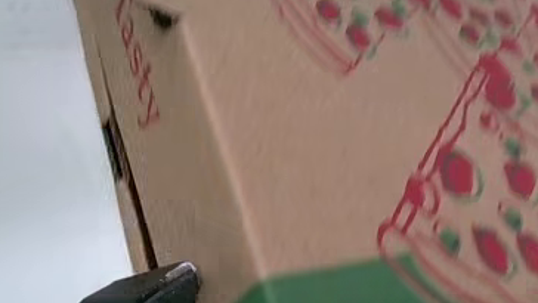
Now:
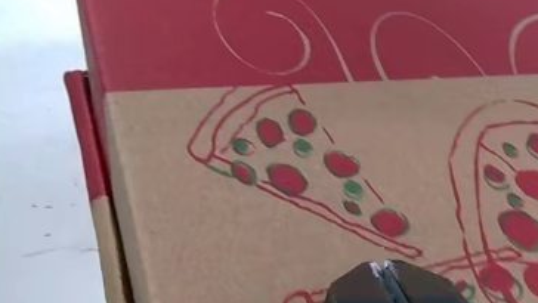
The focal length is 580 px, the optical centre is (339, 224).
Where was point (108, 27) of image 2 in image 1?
out of view
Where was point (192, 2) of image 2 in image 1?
out of view
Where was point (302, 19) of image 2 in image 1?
out of view
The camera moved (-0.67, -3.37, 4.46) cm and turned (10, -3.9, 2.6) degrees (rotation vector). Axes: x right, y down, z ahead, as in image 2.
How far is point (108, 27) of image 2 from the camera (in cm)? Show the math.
Same point in image 1: out of view, so can't triangulate
Estimated depth ≈ 12.6 cm
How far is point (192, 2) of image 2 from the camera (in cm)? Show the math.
Same point in image 1: out of view, so can't triangulate
Estimated depth ≈ 13.6 cm
